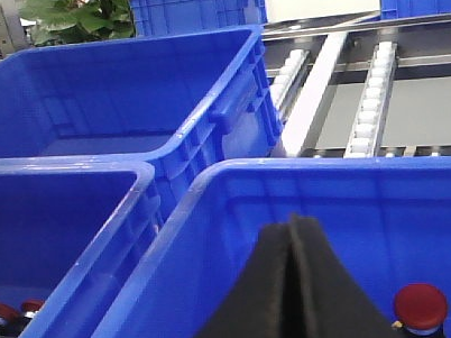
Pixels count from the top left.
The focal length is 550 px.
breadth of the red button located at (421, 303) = 3.7 centimetres
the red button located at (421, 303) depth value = 40.1 centimetres
